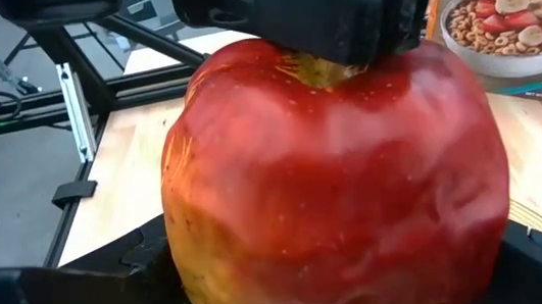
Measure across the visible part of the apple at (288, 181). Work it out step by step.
Actual span ≈ 7.4 cm
Edge pixels: (161, 181), (508, 181)
Span in pixels = 508 - 161 = 347 px
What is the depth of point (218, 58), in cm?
7.6
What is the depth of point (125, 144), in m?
0.524
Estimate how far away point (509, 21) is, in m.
0.385
